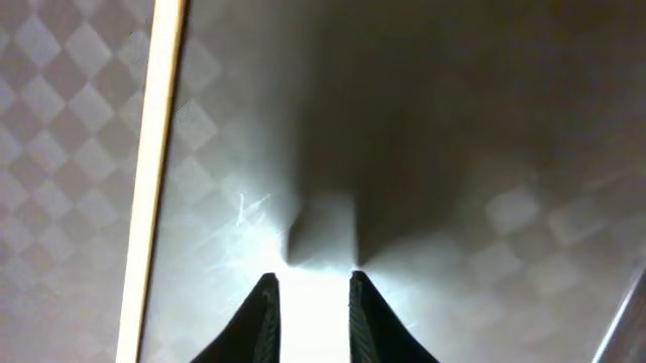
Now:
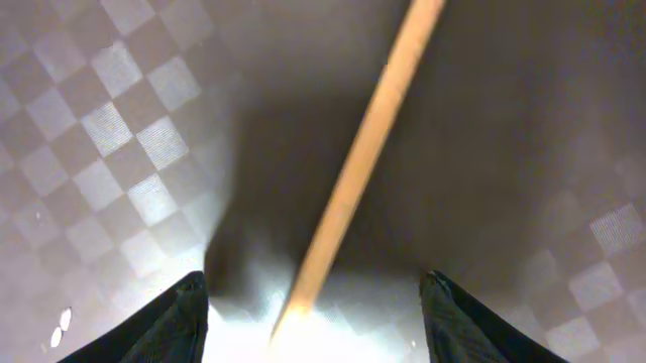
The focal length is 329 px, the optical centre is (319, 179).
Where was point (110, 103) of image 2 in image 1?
out of view
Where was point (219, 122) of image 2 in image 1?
[41, 119]
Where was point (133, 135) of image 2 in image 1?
out of view
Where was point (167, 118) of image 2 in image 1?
[1, 120]
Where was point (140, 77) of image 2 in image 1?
out of view
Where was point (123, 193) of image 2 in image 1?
out of view
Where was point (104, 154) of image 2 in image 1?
out of view
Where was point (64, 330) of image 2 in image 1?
out of view
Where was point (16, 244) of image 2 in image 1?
out of view
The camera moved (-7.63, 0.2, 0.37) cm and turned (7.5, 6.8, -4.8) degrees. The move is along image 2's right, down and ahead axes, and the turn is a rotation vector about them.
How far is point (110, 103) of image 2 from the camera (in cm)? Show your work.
In image 1: out of view, so can't triangulate
Depth by eye ≈ 9.8 cm
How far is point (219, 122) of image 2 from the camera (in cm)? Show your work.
In image 1: (41, 119)
Lens distortion: small
With the camera's turn undone = (41, 119) rotated by (-7.5, -6.8, 4.8) degrees = (-21, 132)
Parallax in x = -21 - 219 = -240 px
Pixels from centre = -21 - 319 = -340 px
Depth = (focal length * move right - pixels from centre * move ahead) / parallax = (329 * (-7.63) - (-340) * 0.37) / (-240) = (-2510.27 - (-125.8)) / (-240) = -2384.47 / (-240) = 9.9 cm
